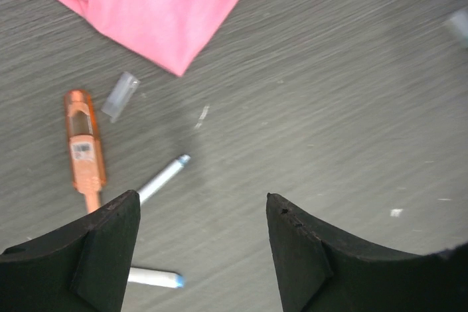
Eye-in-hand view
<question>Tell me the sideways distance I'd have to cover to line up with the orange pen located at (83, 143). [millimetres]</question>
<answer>left: 99</answer>
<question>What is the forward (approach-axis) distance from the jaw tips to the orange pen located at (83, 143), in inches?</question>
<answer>3</answer>
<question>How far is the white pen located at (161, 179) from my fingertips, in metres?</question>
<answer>0.12</answer>
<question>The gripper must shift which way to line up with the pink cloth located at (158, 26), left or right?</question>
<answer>left</answer>
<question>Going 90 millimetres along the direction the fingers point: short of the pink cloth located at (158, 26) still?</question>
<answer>yep</answer>
